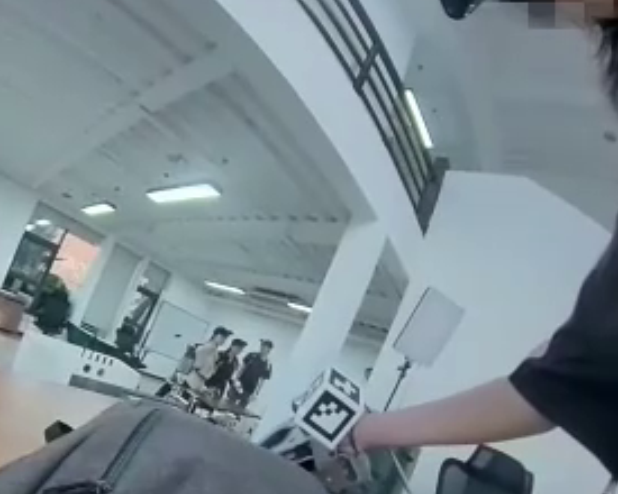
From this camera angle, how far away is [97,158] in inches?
140.57

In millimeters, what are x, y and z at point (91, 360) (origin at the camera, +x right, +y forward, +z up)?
(-2534, 3280, -1195)

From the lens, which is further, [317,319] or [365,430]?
[317,319]

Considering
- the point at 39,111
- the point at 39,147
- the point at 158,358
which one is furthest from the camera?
the point at 158,358

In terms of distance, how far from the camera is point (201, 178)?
3557mm

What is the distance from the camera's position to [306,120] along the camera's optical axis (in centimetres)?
211.4

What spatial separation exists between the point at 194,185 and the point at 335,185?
1.31 meters

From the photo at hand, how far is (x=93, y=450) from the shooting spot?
164 mm

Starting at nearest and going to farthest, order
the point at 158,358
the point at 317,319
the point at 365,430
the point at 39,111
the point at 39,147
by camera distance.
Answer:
the point at 365,430, the point at 317,319, the point at 39,111, the point at 39,147, the point at 158,358

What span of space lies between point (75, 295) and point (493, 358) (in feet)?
18.37

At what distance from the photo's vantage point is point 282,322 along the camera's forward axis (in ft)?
15.66

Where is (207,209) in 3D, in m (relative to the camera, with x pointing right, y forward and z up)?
(-1.210, 4.233, 0.497)

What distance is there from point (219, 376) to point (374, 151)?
8.546 feet

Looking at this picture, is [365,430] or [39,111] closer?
[365,430]

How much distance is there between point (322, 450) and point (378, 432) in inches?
3.53

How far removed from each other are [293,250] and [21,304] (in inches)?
171.68

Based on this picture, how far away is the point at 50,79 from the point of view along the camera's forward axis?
2.52m

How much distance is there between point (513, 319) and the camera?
2.74 metres

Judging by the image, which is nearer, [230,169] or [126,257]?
[230,169]

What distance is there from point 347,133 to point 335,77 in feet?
1.19

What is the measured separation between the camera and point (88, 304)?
451.7cm

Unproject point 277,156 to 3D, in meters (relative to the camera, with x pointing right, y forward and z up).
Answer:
(-0.233, 2.883, 0.734)

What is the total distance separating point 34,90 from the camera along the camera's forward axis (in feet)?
8.76
